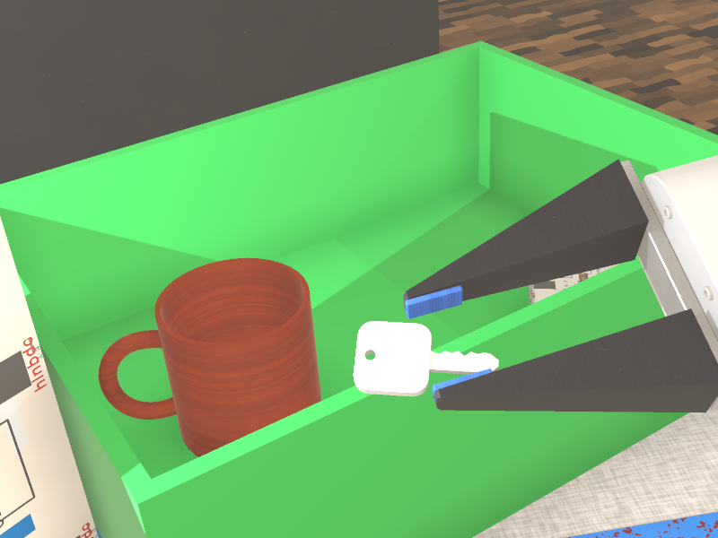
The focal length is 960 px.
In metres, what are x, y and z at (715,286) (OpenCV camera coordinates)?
(0.120, 0.006, 0.322)

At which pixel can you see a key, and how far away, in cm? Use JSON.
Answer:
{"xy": [407, 360], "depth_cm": 34.7}

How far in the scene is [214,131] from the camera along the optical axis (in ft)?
2.084

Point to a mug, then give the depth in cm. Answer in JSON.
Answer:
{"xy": [226, 373], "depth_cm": 49.3}

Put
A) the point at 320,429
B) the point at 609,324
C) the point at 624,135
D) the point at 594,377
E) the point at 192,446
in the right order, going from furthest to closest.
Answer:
the point at 624,135 > the point at 192,446 > the point at 609,324 > the point at 320,429 > the point at 594,377

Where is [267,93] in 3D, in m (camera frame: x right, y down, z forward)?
(-0.102, -0.197, 1.073)

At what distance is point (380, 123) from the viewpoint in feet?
2.322

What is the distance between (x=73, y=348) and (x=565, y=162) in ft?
1.200

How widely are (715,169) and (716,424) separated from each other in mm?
240

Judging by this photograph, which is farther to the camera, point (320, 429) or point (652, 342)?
point (320, 429)

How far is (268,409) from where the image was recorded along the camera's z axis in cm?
51.1

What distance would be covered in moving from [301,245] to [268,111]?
4.42 inches

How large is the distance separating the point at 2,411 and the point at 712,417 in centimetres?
37.8

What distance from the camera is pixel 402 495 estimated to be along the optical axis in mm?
434

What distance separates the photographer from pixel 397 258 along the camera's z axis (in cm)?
70.0

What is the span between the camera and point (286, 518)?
0.398 metres

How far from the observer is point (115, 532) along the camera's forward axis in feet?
1.437

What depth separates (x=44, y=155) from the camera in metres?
0.994

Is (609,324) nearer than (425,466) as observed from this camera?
No
